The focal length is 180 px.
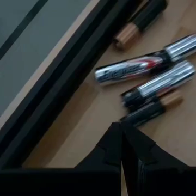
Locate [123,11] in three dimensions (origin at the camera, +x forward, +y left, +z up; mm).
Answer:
(128, -19, 63)

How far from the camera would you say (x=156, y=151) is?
6.7 cm

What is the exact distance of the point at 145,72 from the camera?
11.8 centimetres

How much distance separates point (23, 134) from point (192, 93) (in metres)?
0.115

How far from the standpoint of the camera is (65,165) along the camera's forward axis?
12.1 cm

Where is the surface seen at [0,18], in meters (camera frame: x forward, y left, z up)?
(1.357, 0.748, 0.606)

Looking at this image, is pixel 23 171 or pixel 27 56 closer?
pixel 23 171

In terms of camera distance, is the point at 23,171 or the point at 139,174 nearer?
the point at 23,171

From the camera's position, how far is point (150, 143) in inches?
2.92

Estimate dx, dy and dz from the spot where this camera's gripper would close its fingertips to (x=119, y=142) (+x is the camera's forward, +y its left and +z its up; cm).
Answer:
(-3.3, 0.3, 0.1)

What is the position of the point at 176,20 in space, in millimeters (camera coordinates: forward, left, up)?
(132, -59, 59)

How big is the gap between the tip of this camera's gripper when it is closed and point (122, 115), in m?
0.016

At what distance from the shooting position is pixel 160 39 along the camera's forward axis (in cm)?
13.0

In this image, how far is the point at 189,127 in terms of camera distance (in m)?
0.111

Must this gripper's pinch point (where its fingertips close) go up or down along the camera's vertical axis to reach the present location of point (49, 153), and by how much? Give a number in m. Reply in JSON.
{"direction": "down", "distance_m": 0.019}

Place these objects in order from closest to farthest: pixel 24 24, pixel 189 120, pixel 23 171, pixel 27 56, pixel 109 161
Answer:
pixel 23 171 → pixel 109 161 → pixel 189 120 → pixel 27 56 → pixel 24 24

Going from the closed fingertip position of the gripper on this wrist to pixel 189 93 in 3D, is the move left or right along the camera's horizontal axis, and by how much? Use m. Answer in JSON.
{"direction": "right", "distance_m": 0.049}

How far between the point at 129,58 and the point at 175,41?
0.033 m

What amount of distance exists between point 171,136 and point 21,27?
1427 millimetres

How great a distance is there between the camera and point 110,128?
0.309 feet

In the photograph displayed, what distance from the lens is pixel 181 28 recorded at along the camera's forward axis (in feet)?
0.424

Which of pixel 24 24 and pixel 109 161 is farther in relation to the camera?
pixel 24 24

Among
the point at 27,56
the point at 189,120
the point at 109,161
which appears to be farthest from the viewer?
the point at 27,56

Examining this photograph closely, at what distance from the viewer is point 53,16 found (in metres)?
1.249

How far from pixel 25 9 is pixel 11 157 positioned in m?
1.486

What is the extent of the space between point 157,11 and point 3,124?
13.6 centimetres

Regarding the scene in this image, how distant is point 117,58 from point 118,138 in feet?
0.234
